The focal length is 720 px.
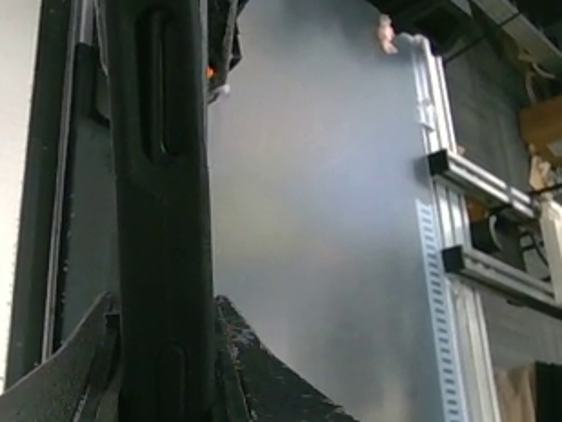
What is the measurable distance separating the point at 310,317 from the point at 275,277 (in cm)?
5.3

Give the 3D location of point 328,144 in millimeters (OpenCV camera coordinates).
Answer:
(48, -71, 781)

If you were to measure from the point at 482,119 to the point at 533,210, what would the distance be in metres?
2.557

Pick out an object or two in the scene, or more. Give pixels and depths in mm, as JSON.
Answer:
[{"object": "black phone case", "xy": [155, 53], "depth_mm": 94}]

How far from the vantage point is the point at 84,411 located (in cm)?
8.2

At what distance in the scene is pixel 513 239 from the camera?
1.098 metres

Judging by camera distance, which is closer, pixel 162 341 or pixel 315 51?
pixel 162 341

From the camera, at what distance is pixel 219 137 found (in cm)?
63.3

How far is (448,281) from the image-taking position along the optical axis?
902 mm

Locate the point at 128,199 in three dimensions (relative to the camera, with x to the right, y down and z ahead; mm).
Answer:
(-21, -2, 94)

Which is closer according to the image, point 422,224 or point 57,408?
point 57,408

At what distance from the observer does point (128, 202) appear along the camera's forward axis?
94 millimetres

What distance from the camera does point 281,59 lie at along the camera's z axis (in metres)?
0.763

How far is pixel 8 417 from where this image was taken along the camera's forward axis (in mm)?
78

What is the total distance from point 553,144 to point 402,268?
3.443 m

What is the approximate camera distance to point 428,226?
90.7cm

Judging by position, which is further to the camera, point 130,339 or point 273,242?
point 273,242

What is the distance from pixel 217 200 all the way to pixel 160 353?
0.513 m
